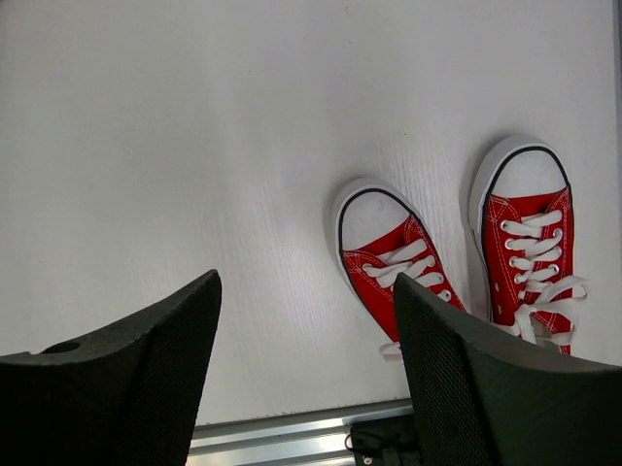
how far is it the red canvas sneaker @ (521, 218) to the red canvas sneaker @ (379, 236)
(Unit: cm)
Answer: about 12.3 cm
